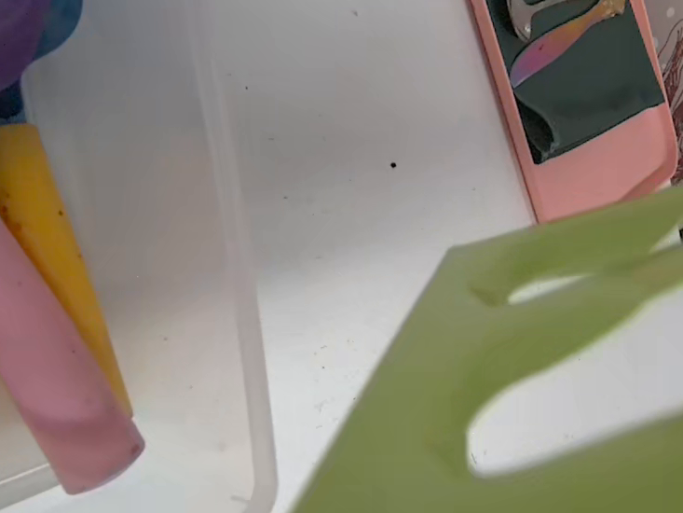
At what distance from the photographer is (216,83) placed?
311 mm

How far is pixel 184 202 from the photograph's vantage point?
0.965 ft

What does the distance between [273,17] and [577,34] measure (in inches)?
11.55

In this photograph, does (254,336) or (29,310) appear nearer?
(29,310)

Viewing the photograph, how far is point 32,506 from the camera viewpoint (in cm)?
24.6

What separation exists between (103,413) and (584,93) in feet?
1.412

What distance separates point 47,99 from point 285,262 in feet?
0.370

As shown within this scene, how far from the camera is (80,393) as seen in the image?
21.2cm

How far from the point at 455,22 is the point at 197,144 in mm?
211

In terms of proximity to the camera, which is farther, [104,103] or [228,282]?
[228,282]

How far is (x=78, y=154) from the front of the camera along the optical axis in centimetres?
27.2

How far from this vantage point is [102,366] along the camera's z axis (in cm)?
23.1

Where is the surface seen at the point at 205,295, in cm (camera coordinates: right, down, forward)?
(-5.5, 1.7, 29.4)

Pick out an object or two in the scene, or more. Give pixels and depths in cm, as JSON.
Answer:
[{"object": "pink tray", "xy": [596, 166], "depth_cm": 51.2}, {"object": "box", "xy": [256, 418], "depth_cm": 29.9}]

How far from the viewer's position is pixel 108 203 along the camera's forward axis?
27.6cm

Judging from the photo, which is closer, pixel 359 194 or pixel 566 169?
pixel 359 194

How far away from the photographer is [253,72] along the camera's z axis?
1.062ft

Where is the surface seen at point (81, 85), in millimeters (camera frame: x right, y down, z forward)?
(-97, -62, 277)
